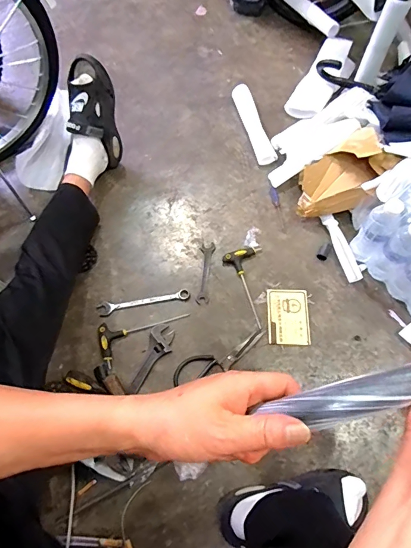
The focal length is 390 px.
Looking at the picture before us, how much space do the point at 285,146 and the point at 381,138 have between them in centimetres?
23.9

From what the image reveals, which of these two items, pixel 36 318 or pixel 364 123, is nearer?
pixel 36 318

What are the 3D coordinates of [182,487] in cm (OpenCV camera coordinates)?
(-4.6, 42.4, 78.1)

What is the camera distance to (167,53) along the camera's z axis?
1.253 m

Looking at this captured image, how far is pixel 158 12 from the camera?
133.0cm

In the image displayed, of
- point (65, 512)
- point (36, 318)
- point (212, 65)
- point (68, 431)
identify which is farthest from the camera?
point (212, 65)

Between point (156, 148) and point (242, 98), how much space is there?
0.943ft

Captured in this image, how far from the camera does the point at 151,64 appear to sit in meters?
1.240

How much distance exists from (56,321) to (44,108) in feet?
1.995

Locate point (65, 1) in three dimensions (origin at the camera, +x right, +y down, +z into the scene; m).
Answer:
(-0.481, -0.938, 1.355)

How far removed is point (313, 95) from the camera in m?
1.126

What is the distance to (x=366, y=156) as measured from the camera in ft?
3.119

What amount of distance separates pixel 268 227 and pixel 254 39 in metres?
0.693

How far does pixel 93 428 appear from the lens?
1.008 ft

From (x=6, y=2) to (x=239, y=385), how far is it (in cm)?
89.1

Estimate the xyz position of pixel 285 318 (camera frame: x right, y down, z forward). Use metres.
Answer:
(0.184, 0.102, 0.904)

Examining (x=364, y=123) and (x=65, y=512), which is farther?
(x=364, y=123)

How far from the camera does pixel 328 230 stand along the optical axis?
38.32 inches

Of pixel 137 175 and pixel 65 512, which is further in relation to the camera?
pixel 137 175

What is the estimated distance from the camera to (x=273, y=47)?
1244 millimetres

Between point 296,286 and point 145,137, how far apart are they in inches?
23.57

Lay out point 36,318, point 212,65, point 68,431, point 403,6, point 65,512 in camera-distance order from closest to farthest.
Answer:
point 68,431, point 36,318, point 65,512, point 403,6, point 212,65

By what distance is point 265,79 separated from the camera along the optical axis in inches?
47.13
